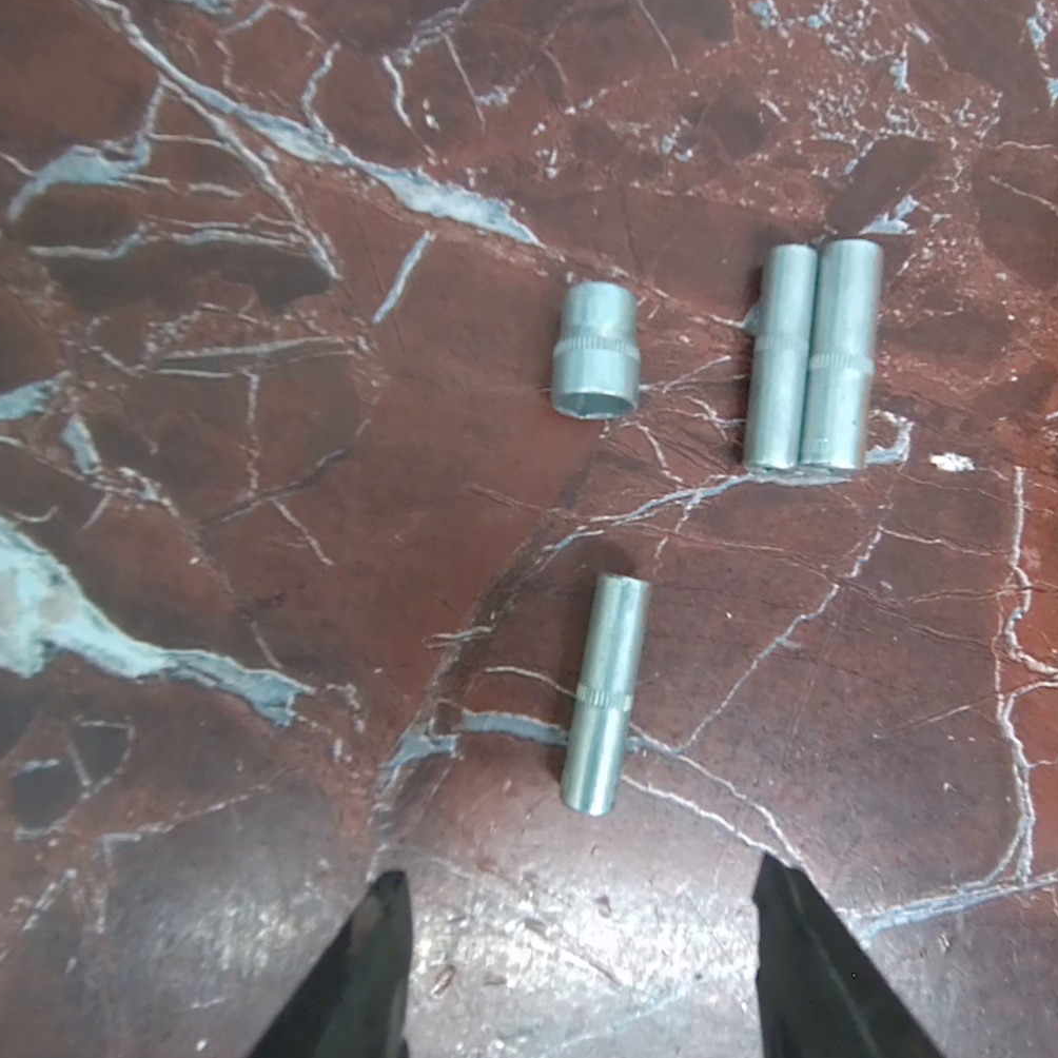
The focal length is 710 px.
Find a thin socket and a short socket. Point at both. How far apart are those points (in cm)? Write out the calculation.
Thin socket: at (614, 643), depth: about 14.5 cm
Short socket: at (601, 313), depth: about 14.2 cm
Difference in the image plane: about 6.3 cm
Depth difference = 14.5 - 14.2 = 0.3 cm
Total distance = sqrt(difference in the image plane^2 + depth difference^2) = sqrt(6.3^2 + 0.3^2) = 6.3 cm
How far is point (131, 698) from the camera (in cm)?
13.8
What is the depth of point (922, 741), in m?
0.168
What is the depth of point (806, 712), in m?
0.163
